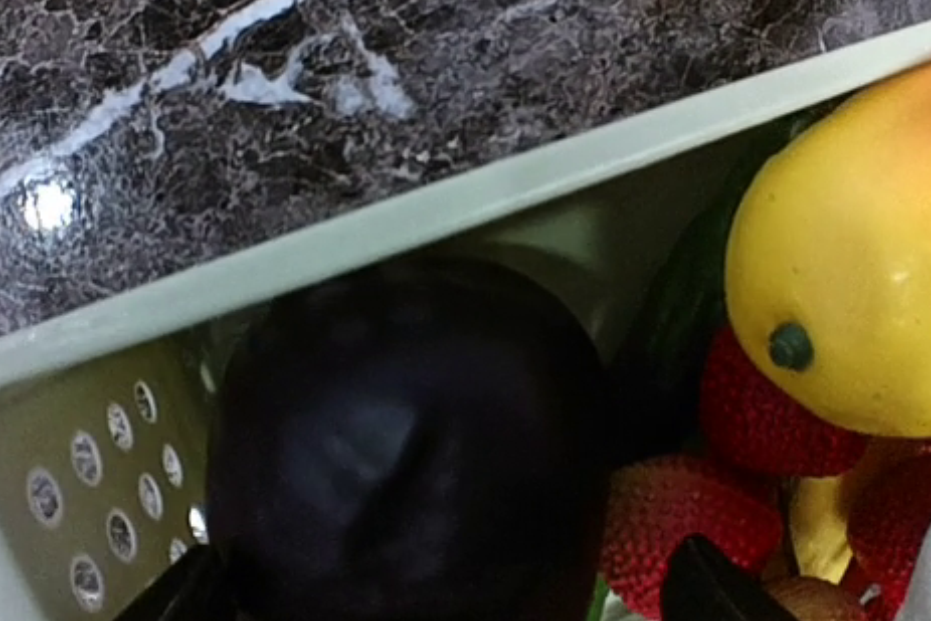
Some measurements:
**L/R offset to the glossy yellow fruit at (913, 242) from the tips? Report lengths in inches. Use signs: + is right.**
2.2

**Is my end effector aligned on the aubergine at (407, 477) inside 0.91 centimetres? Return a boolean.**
false

